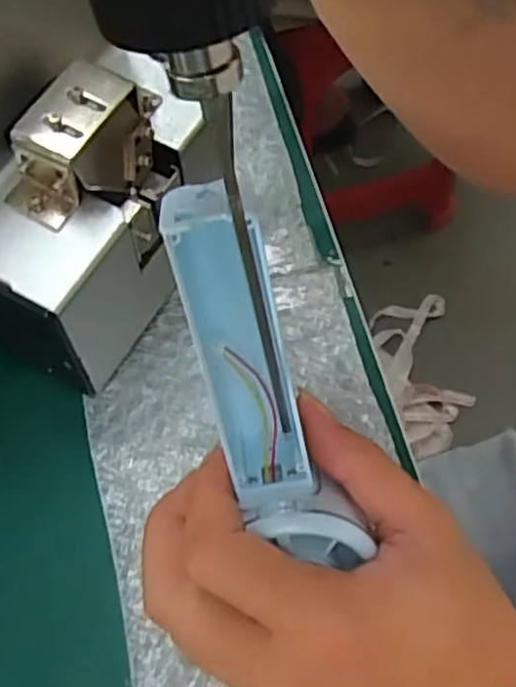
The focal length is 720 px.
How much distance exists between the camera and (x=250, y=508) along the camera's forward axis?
22.7 cm

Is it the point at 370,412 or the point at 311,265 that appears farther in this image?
the point at 311,265

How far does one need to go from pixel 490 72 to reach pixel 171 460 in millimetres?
187

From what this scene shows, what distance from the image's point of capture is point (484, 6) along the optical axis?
17.6 cm

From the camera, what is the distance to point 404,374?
1124mm

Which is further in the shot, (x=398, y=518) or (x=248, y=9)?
(x=398, y=518)

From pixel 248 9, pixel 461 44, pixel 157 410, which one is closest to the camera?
pixel 248 9

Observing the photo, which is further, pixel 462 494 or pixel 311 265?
pixel 462 494

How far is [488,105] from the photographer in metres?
0.217

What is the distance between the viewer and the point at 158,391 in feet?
1.025

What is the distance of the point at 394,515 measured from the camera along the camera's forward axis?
231 millimetres

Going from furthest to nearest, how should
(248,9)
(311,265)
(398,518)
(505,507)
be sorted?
(505,507) > (311,265) > (398,518) > (248,9)

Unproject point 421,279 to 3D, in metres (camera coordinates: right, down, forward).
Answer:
(0.279, -0.109, 1.229)

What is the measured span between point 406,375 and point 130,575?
0.893 meters

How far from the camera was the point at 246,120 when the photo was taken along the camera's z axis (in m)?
0.388

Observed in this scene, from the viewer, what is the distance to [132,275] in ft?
0.979

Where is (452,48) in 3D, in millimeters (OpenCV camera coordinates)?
(50, -76, 188)

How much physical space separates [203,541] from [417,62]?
14.4 centimetres

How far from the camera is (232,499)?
0.223 metres

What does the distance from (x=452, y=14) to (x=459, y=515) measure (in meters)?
0.334

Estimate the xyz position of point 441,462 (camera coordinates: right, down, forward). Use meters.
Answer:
(0.127, 0.083, 0.497)

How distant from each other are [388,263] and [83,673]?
3.404ft

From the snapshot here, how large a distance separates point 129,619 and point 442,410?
0.879m
